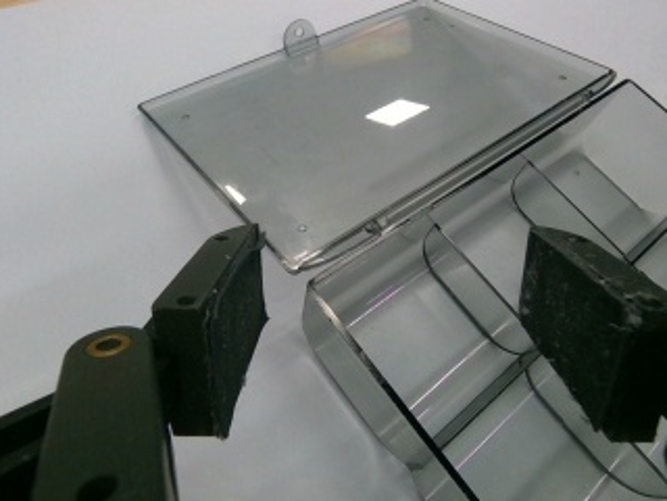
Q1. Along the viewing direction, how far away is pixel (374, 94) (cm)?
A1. Its depth is about 23.6 centimetres.

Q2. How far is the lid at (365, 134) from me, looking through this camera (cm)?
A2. Somewhere near 22.3 centimetres.

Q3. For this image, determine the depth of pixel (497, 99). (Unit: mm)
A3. The camera is 247 millimetres from pixel (497, 99).

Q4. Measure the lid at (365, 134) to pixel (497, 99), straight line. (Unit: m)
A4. Roughly 0.083 metres.

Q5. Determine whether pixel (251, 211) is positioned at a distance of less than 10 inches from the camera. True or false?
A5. true

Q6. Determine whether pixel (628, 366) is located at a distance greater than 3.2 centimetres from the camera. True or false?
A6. true

